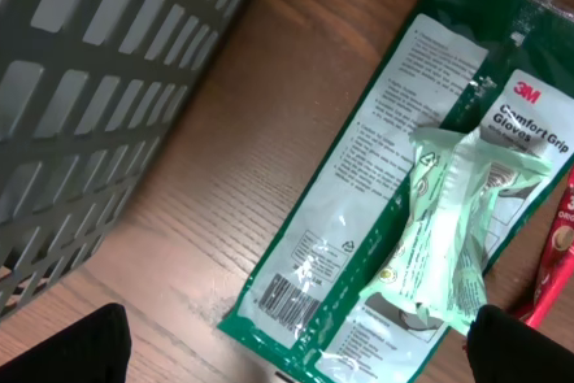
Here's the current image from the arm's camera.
Q: For the slatted grey basket at pixel (48,40) to end up at the pale green pouch, does it shift right or left?
[1] left
[2] right
A: [2]
Q: As seen in the frame, should the pale green pouch be carried up or down to reach the slatted grey basket at pixel (48,40)?
[1] down
[2] up
A: [2]
Q: In the photo, does the green packet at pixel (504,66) lie right or left of the slatted grey basket at pixel (48,40)?
[1] right
[2] left
A: [1]
Q: As seen in this image, should the gripper go down or up to line up with the green packet?
[1] down
[2] up
A: [2]
